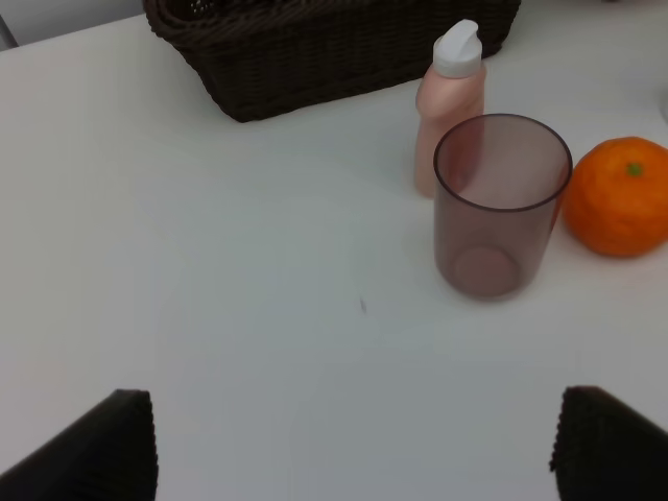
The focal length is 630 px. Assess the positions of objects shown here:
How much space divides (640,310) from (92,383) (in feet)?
1.094

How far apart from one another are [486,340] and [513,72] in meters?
0.247

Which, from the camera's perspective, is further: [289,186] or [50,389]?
[289,186]

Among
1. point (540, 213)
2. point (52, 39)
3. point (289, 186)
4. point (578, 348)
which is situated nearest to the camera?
point (540, 213)

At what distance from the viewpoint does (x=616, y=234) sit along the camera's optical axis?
389 millimetres

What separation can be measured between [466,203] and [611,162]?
12.6 cm

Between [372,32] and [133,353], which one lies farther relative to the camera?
[372,32]

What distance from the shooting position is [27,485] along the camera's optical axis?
8.0 cm

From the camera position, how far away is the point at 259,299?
1.347 feet

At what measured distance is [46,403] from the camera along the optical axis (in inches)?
14.86

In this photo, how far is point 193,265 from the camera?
1.407ft

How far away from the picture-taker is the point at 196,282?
0.421 m

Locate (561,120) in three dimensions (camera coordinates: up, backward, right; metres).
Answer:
(0.096, -0.486, 0.173)

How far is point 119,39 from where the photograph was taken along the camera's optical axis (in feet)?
1.893

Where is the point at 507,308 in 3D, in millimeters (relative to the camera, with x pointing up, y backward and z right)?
(-38, -396, 109)

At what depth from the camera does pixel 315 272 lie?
42.0cm

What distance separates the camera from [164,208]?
459 mm

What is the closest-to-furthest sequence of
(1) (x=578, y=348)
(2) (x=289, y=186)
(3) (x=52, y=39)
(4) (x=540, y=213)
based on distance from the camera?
(4) (x=540, y=213), (1) (x=578, y=348), (2) (x=289, y=186), (3) (x=52, y=39)

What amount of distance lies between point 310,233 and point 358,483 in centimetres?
17.0

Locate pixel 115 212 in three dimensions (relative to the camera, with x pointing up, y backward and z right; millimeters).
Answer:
(25, -459, -156)

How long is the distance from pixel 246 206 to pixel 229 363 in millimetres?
122

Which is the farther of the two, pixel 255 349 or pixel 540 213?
pixel 255 349

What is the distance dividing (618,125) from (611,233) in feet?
0.427
